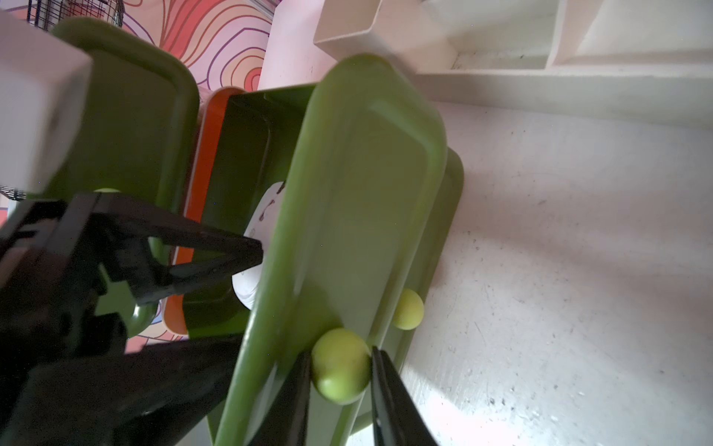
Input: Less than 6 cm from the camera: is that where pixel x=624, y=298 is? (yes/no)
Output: no
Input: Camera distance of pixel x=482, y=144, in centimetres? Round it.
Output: About 18 cm from the camera.
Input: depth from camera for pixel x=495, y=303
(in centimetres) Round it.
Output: Estimated at 16 cm.
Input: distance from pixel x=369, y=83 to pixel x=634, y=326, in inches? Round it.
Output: Best guess: 6 in.
